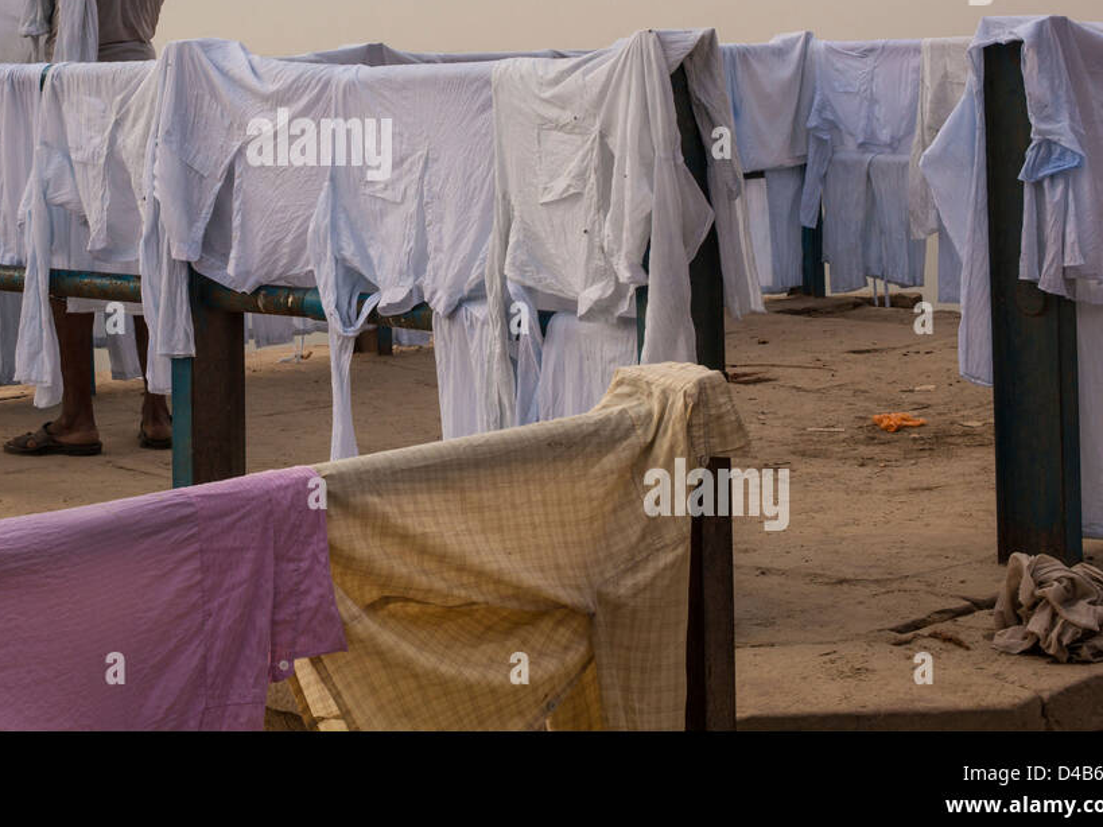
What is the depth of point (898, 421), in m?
7.08
